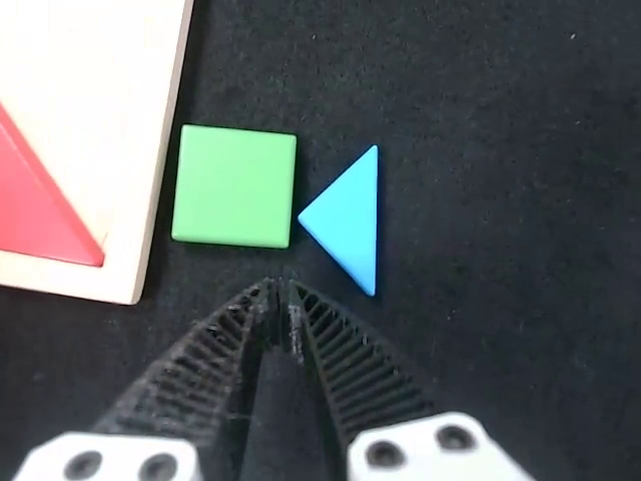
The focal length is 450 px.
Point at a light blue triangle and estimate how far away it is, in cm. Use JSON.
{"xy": [350, 219], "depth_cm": 14.8}
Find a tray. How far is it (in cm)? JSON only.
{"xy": [111, 150], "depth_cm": 15.1}
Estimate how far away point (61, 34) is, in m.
0.153
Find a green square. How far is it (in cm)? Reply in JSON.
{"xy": [235, 184], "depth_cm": 14.5}
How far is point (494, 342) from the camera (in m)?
0.157
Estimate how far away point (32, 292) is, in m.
0.148
